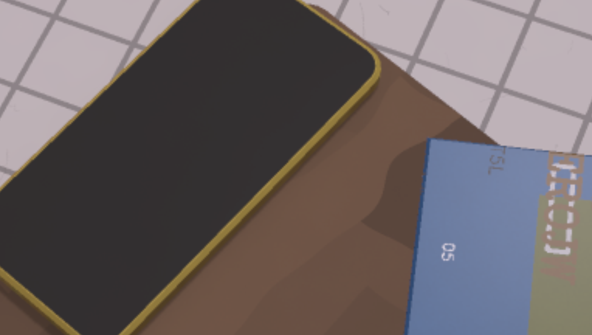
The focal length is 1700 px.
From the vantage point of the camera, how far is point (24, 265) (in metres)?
0.585

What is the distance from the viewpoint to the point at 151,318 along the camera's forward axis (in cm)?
58.2

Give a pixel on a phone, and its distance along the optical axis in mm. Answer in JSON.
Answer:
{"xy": [171, 158], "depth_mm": 604}

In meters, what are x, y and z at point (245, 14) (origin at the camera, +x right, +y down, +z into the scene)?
(-0.019, -0.057, 0.633)

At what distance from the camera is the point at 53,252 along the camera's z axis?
58.7 cm

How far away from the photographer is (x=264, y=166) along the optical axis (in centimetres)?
60.2

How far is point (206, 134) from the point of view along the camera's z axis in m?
0.609

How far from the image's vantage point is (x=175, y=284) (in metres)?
0.582

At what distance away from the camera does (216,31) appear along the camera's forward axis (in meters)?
0.629

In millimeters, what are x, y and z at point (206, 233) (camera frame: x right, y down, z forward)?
(-31, 23, 590)

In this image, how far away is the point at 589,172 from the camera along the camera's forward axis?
368 mm
